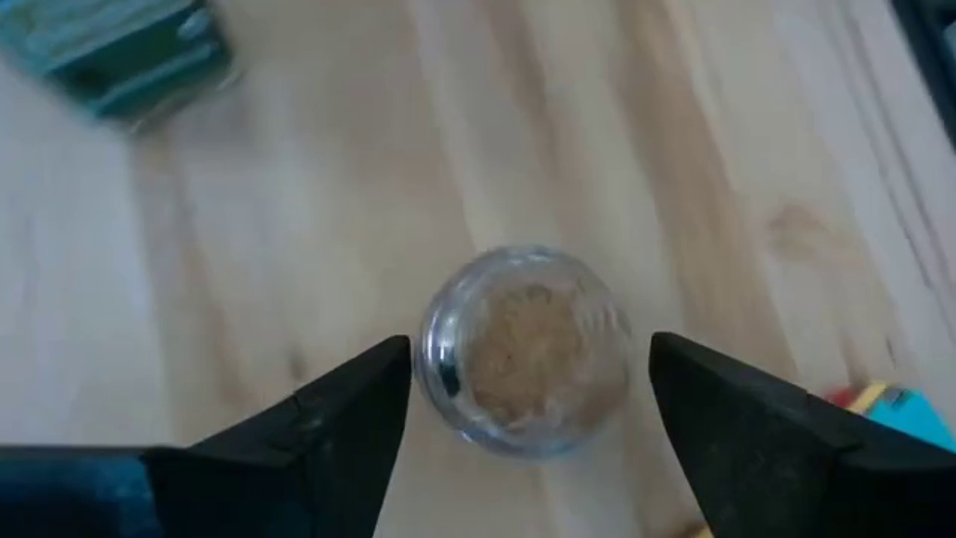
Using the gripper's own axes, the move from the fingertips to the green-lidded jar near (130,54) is 9.1 cm to the left, 6.5 cm up and 2.5 cm forward.
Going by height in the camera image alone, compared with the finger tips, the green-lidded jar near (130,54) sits higher.
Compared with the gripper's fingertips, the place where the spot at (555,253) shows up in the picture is higher.
